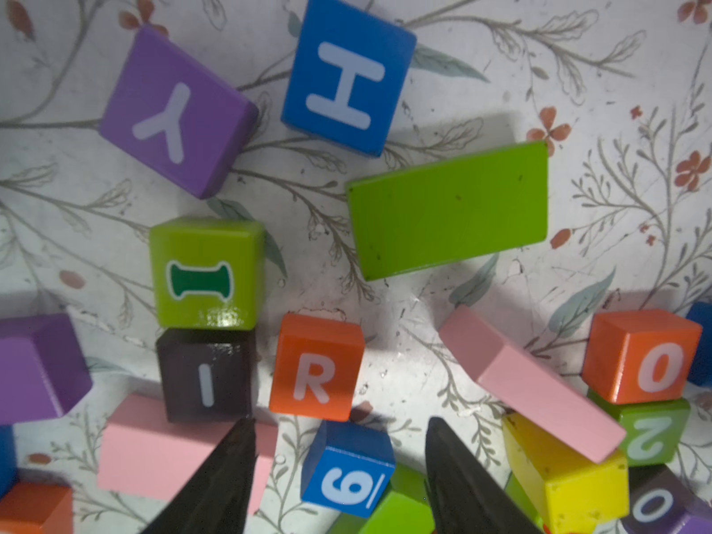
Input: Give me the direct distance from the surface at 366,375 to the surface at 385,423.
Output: 24 millimeters.
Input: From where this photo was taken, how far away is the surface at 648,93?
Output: 105 millimeters.
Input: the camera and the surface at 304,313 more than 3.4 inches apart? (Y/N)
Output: Y.
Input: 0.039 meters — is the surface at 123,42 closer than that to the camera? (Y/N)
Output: N.
